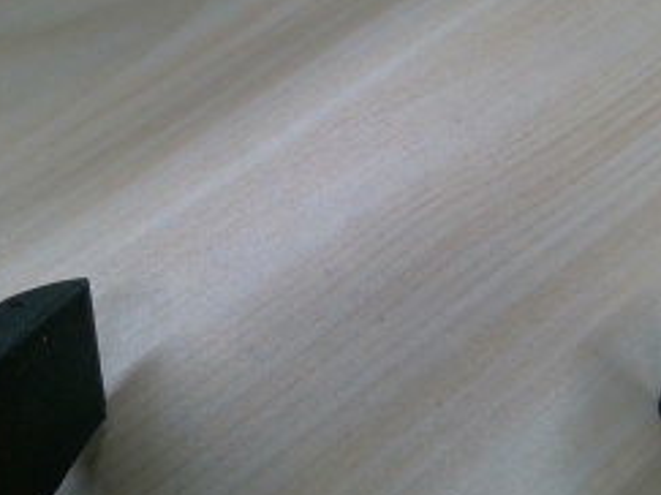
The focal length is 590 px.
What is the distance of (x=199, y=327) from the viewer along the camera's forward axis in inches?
6.16

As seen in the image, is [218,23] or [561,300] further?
[218,23]

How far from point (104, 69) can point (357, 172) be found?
0.314ft

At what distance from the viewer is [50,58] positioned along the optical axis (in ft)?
0.67

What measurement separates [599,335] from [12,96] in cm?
19.5

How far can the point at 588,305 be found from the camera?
157mm

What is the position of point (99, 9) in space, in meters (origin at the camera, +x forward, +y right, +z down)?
(0.218, -0.084, -0.087)

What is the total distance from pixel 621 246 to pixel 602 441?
58 mm

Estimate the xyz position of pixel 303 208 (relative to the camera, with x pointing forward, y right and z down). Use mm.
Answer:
(176, -8, -12)

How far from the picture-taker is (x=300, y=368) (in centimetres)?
15.0

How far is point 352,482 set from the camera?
0.13 metres

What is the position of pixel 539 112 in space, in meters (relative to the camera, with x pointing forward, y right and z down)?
(0.191, 0.067, -0.043)

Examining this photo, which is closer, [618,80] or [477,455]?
[477,455]

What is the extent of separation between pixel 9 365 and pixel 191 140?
12.0cm

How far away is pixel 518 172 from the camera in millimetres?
180

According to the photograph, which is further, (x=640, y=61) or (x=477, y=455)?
(x=640, y=61)

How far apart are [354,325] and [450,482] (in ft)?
0.15

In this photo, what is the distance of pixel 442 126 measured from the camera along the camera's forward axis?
0.19 meters

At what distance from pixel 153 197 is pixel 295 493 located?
9.6cm

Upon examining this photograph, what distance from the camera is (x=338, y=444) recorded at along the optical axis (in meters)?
0.14

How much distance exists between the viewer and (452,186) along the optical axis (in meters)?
0.18
